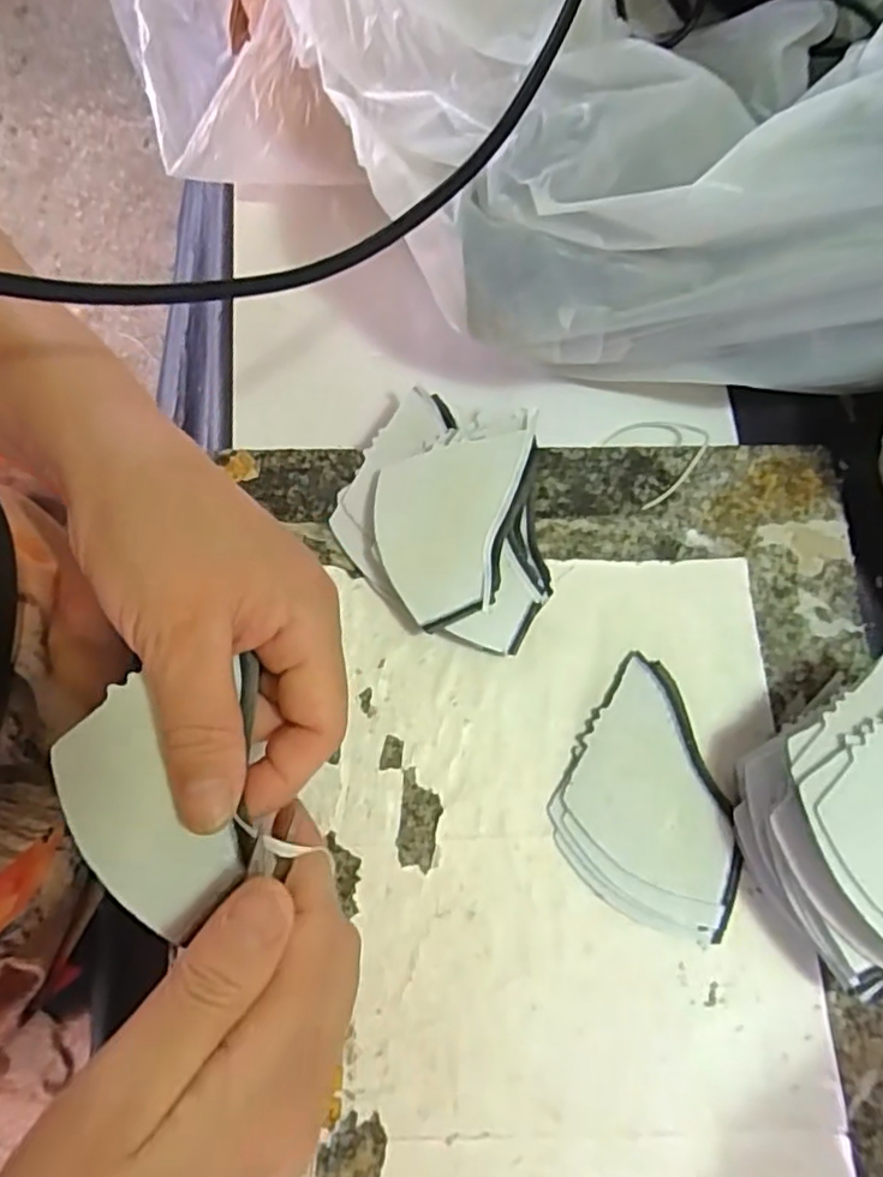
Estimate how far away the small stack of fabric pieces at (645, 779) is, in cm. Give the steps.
Edges: (608, 688), (718, 942)
True span ~ 11.4 cm
Span in pixels = sqrt((718 - 608)**2 + (942 - 688)**2) = 277 px
Focal length ~ 710 px
Depth = focal length * true span / span in pixels = 710 * 11.4 / 277 = 29.2 cm
